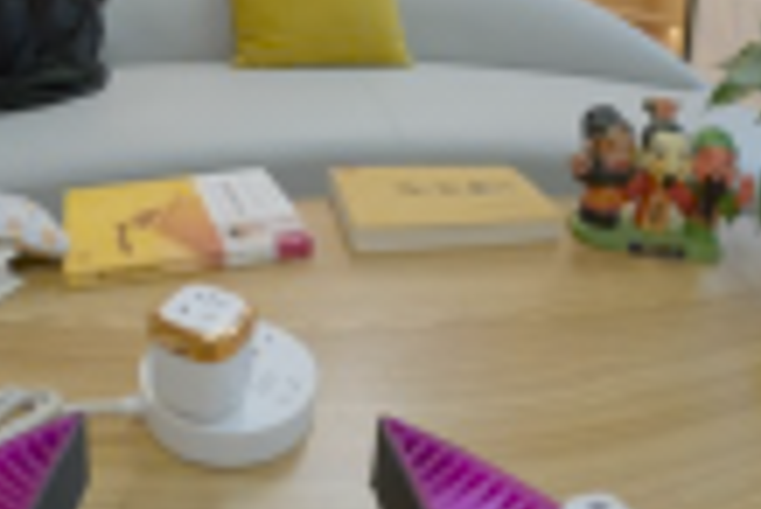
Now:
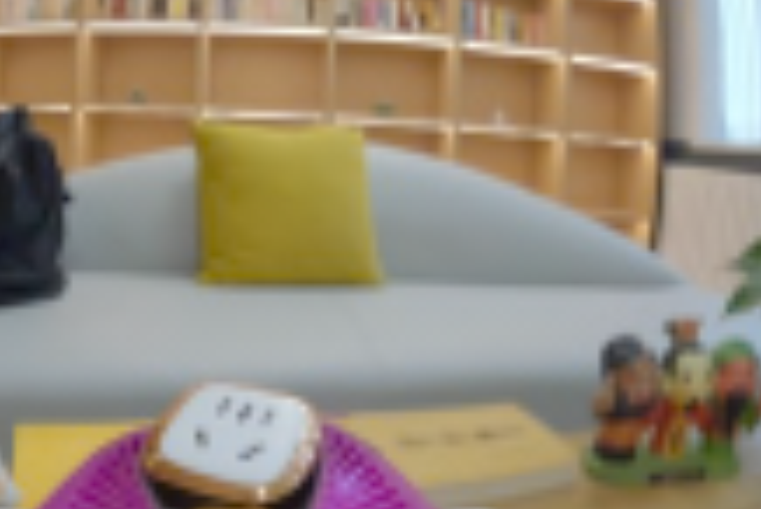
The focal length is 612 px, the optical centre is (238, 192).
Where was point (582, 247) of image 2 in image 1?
[605, 39]
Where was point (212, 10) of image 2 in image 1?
out of view
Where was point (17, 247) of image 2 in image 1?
[59, 48]
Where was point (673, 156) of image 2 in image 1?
out of view
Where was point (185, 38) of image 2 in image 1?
out of view
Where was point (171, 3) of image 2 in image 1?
out of view
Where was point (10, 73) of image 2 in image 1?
out of view
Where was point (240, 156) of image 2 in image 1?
out of view
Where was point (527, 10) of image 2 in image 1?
out of view
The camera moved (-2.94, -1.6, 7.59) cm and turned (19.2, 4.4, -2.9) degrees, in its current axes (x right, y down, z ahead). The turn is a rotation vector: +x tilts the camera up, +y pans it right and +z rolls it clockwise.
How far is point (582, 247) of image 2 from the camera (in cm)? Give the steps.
In image 1: (605, 39)
Lens distortion: too large to triangulate
Estimated depth ≈ 135.5 cm
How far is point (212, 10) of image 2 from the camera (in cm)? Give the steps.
In image 1: out of view, so can't triangulate
Estimated depth ≈ 269.1 cm
